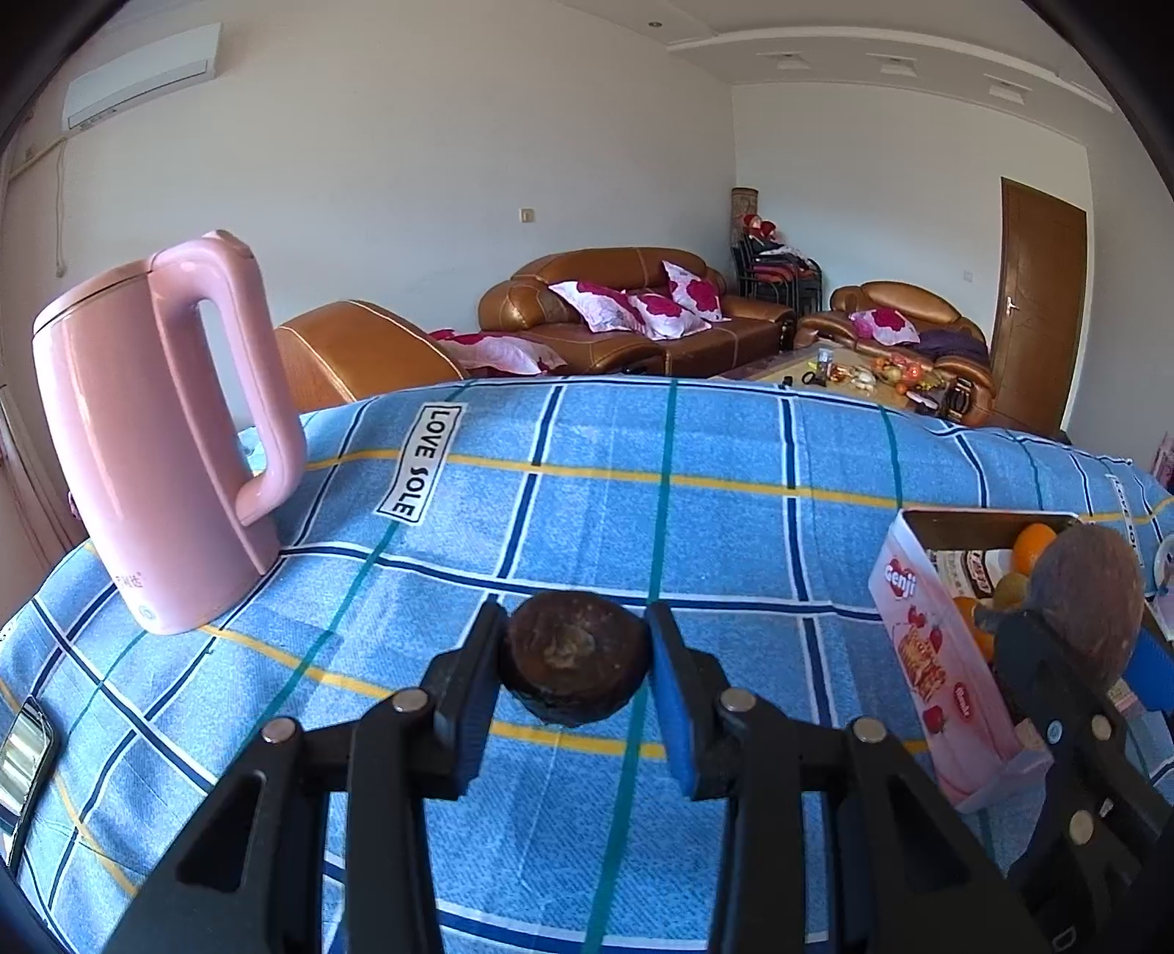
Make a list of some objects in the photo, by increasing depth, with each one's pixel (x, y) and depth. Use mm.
1. brown leather sofa: [334, 354], 884 mm
2. pink and white pillow: [506, 354], 1296 mm
3. coffee table: [795, 364], 1634 mm
4. pink and white pillow: [602, 308], 2029 mm
5. brown leather sofa: [523, 304], 2139 mm
6. pink and white pillow: [662, 318], 2229 mm
7. pink and white pillow: [887, 326], 2441 mm
8. pink and white pillow: [698, 295], 2661 mm

